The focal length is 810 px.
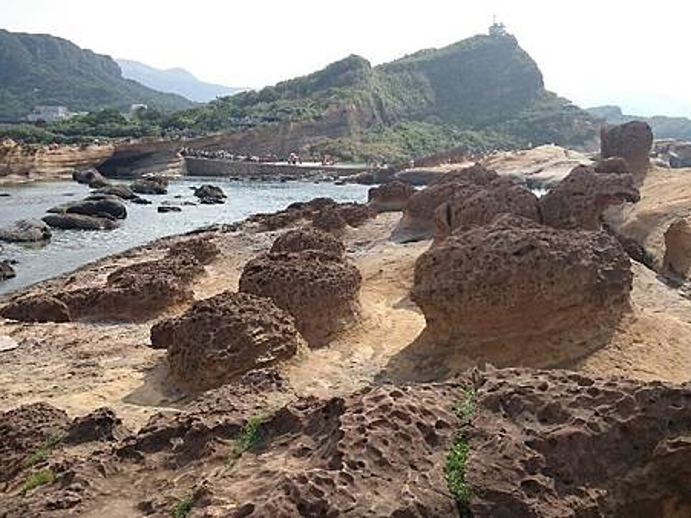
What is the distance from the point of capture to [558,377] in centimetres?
525

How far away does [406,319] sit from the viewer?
39.2ft

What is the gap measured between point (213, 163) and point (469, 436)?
67.2 metres

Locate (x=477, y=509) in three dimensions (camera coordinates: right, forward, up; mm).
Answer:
(666, 4109, -1266)

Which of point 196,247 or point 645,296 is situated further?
point 196,247

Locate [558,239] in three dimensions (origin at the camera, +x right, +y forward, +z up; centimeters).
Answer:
(250, 956, 22)

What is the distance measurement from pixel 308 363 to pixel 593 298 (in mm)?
3417

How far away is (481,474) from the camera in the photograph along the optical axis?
430 centimetres

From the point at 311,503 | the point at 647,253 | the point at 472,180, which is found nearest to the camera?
the point at 311,503

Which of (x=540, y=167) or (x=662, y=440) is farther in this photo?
(x=540, y=167)

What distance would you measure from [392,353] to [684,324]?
12.6 feet

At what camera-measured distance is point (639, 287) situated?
40.9ft

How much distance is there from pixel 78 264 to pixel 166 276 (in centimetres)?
1002

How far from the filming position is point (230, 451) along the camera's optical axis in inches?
201

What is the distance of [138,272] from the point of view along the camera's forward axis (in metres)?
14.6

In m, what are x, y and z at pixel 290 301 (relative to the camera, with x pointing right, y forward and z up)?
(-0.74, 10.85, -0.56)

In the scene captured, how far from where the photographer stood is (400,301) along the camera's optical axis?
13.2 metres

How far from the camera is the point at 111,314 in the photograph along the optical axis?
12.9m

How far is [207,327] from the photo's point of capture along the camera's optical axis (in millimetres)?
9226

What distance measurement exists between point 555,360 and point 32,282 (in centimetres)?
1479

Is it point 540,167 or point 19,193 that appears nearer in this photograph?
point 19,193

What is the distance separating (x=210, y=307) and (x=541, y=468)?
227 inches

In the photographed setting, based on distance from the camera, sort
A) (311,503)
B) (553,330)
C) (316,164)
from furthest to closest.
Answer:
(316,164) → (553,330) → (311,503)
